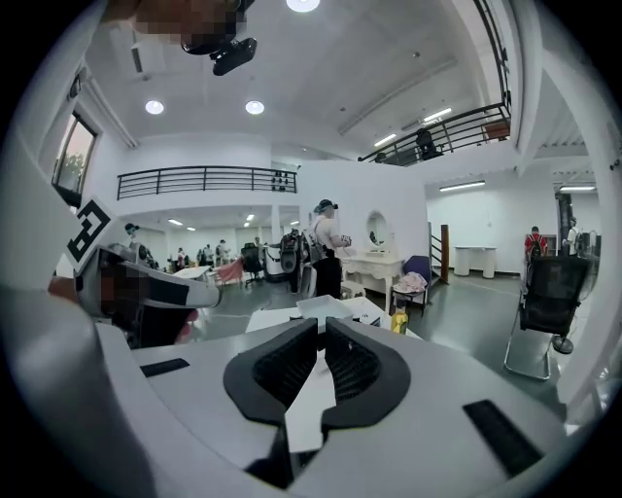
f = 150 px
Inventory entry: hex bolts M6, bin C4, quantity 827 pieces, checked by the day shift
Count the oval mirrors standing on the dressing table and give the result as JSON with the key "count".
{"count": 1}

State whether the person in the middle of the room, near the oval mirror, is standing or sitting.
The person is standing.

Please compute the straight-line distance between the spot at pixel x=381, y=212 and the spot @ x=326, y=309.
2.27 m.

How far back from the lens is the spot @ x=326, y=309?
0.59 m.

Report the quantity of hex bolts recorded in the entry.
827 pieces

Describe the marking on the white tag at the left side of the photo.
It has a blocky black-and-white square pattern, like a fiducial marker.

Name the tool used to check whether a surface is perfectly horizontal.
A spirit level

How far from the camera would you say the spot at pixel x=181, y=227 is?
5.44 m.

